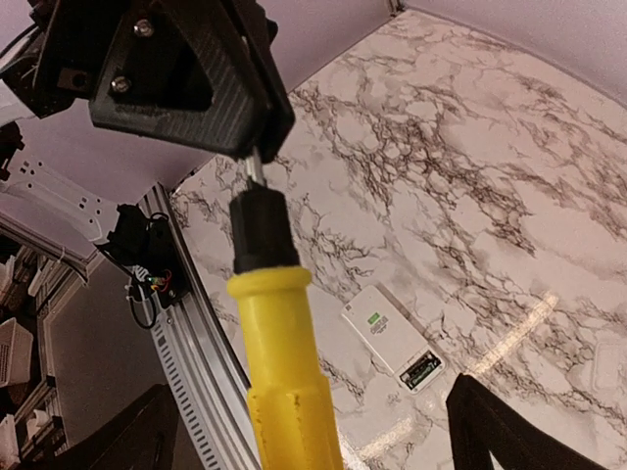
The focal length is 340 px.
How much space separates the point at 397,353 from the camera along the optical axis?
35.3 cm

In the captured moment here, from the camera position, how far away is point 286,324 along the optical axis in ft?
0.22

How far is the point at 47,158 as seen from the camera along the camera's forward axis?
0.55m

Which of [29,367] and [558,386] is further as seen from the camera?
[29,367]

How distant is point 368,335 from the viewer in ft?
1.23

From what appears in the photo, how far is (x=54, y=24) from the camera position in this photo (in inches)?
3.27

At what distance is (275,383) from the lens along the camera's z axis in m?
0.07

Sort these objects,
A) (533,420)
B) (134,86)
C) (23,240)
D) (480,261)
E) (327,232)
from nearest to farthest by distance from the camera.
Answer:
1. (134,86)
2. (533,420)
3. (480,261)
4. (327,232)
5. (23,240)

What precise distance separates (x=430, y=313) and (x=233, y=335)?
0.27 metres

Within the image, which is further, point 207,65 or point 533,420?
point 533,420

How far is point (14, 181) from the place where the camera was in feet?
1.05

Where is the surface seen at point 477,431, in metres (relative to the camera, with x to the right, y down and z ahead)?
(0.049, 0.057, 0.077)

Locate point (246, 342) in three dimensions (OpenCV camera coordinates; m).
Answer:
(-0.013, 0.024, 0.070)

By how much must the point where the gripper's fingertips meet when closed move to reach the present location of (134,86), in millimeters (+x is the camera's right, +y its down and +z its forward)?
(-62, -102, 6)

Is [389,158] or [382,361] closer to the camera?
[382,361]

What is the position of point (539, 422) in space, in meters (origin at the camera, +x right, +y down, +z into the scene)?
(0.248, 0.202, 0.261)

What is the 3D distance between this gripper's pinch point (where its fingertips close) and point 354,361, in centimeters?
31.1

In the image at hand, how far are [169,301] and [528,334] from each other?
0.53 meters

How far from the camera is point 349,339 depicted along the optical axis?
397mm

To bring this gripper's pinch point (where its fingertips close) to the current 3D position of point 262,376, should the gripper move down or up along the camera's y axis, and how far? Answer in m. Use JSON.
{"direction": "up", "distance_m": 0.021}

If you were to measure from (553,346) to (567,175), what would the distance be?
22.6 cm

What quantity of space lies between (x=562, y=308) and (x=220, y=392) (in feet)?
1.49

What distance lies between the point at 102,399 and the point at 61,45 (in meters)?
0.66

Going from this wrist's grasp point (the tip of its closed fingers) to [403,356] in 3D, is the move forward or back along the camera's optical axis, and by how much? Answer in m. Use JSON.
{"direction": "forward", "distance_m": 0.256}

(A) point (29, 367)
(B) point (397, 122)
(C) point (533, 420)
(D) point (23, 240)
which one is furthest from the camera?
(A) point (29, 367)

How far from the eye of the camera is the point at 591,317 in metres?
0.28

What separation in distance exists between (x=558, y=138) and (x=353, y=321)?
392 millimetres
